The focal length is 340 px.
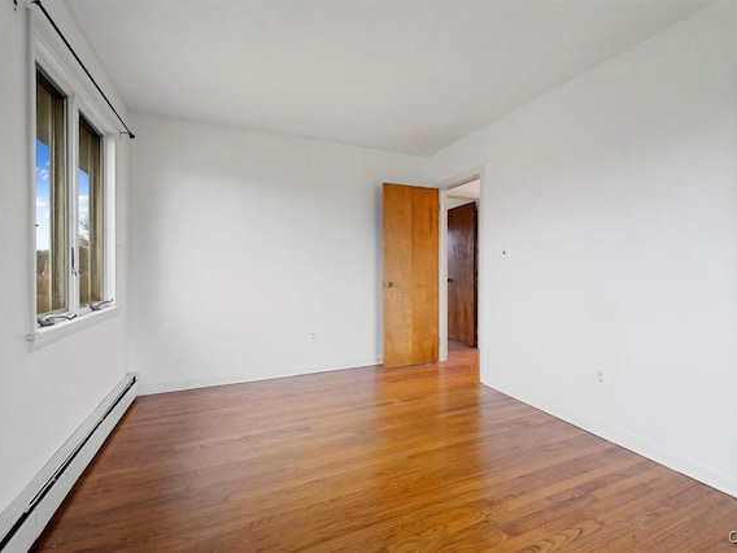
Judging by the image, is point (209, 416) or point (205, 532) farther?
point (209, 416)

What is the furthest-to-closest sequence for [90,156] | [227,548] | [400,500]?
[90,156]
[400,500]
[227,548]

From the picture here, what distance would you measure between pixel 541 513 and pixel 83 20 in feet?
11.6

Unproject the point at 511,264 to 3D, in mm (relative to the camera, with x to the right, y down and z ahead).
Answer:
(1285, -110, 3091)

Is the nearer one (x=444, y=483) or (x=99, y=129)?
(x=444, y=483)

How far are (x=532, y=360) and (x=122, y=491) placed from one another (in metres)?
2.89

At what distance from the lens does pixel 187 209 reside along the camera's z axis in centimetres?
327

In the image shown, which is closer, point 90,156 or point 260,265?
point 90,156

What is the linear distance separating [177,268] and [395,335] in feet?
7.83

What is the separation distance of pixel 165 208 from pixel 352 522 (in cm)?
302

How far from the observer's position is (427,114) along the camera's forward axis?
314 centimetres

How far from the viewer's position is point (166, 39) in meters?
2.10

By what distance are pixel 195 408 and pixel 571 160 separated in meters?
3.52

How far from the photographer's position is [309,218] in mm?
3774

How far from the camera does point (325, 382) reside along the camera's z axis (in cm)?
346

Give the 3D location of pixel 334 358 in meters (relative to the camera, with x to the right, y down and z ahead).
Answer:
(-0.39, 0.94, 3.90)

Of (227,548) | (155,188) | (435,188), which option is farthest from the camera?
(435,188)

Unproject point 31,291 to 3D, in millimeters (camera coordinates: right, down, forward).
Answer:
(-1464, 65, 1478)

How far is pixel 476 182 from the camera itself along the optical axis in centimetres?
501

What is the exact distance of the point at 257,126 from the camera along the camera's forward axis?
134 inches

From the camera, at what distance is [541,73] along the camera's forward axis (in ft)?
8.10

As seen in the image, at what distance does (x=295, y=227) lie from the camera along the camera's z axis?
370 cm

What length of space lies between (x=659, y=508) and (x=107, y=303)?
11.9 ft
